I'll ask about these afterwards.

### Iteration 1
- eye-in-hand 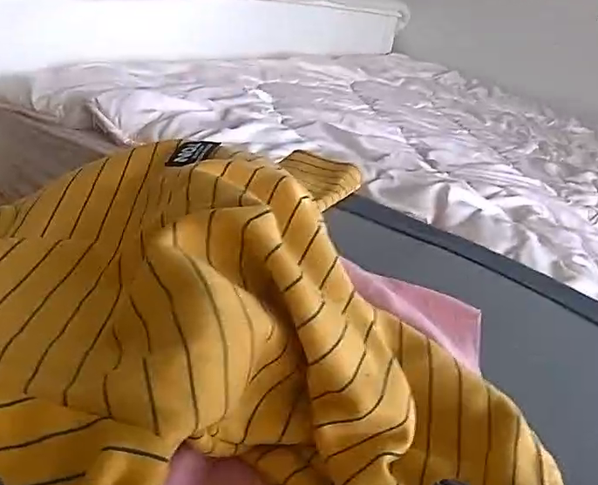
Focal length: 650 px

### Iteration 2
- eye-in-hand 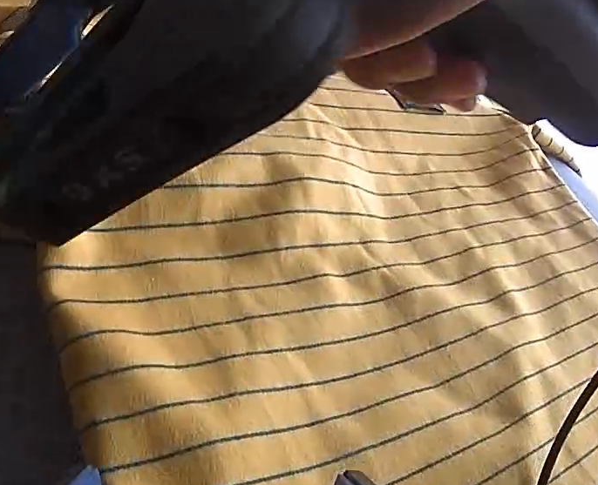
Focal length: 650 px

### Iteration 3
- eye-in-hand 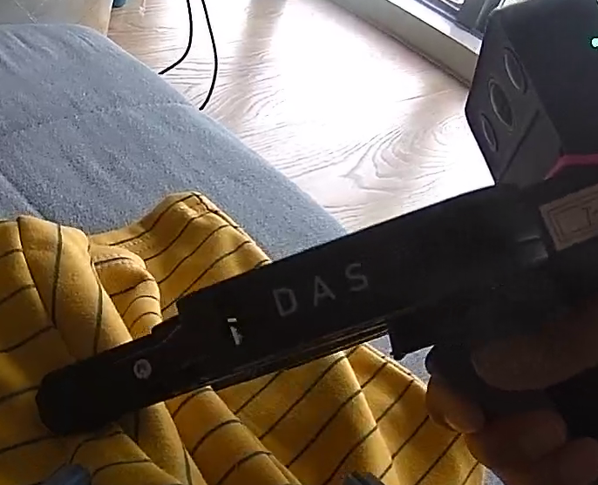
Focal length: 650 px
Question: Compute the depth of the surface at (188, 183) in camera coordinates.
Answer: Approximately 40.4 cm.

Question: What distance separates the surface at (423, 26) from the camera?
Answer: Approximately 117.7 cm.

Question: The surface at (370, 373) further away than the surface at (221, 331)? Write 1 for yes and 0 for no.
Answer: 1

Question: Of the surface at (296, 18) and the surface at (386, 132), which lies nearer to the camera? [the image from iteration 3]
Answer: The surface at (386, 132).

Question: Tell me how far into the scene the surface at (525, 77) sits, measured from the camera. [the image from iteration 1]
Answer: Approximately 233.0 cm.

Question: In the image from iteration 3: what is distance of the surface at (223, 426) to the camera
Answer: Approximately 23.4 cm.

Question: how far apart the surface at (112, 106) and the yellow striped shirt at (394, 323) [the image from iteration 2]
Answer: Approximately 17.9 cm.

